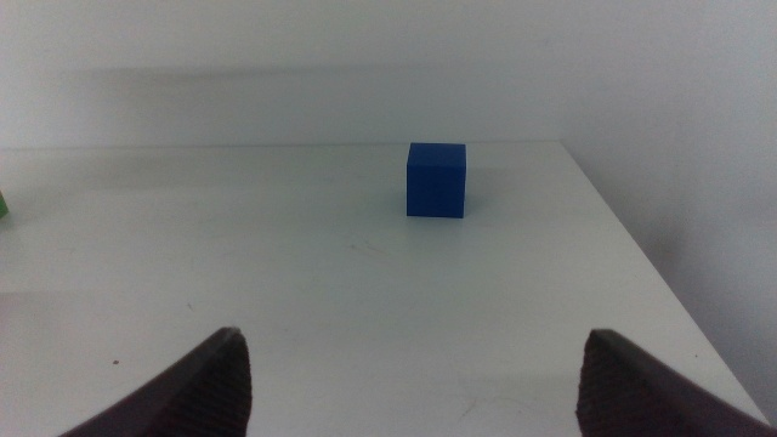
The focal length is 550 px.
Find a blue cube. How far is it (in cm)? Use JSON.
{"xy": [436, 180], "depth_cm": 46.7}
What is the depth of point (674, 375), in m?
0.095
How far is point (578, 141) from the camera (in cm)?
64.5
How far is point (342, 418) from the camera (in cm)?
29.5
